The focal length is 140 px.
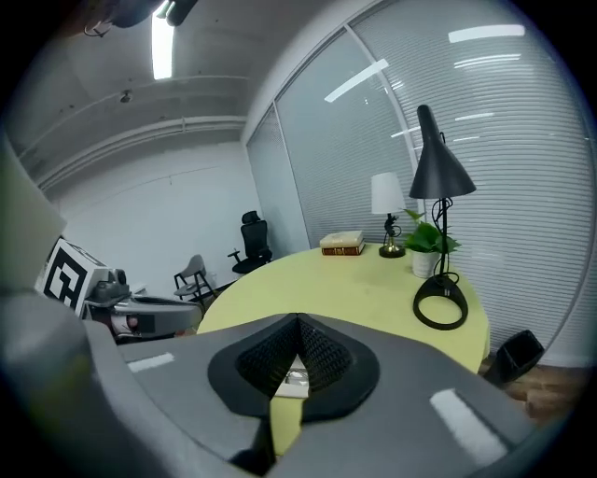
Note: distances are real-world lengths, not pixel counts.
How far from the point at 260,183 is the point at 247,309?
2.100m

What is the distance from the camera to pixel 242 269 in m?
1.950

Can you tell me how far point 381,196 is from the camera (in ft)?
1.766

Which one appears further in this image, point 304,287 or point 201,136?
point 201,136

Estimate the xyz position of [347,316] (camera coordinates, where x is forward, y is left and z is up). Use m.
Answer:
(0.335, -0.129, -0.200)

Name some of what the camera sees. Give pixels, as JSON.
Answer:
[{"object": "case", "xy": [293, 381]}]

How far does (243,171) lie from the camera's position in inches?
89.87

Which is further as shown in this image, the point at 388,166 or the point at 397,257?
the point at 388,166

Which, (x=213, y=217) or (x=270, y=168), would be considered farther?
(x=213, y=217)

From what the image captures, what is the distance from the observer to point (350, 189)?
0.971 m

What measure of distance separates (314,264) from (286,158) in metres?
1.272

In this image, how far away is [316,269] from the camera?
2.213 ft

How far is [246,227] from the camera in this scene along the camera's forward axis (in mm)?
2243

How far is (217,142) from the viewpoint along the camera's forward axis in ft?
6.656

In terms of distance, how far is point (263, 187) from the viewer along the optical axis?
6.875 feet

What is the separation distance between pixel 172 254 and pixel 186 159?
5.246 ft

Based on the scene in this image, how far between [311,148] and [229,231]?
183.0cm

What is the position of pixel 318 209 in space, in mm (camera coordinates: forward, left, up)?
(1312, -190, 301)
